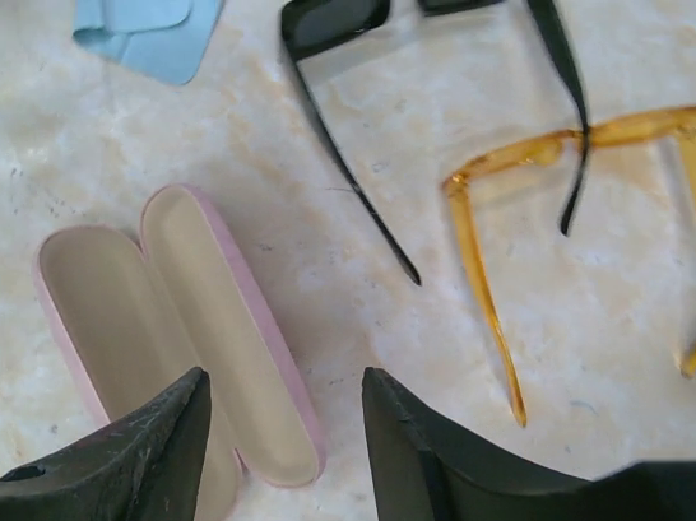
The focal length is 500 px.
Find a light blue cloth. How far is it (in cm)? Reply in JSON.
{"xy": [153, 37], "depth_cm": 27.3}
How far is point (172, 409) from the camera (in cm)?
10.8
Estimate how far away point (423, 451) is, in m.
0.085
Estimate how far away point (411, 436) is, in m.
0.093
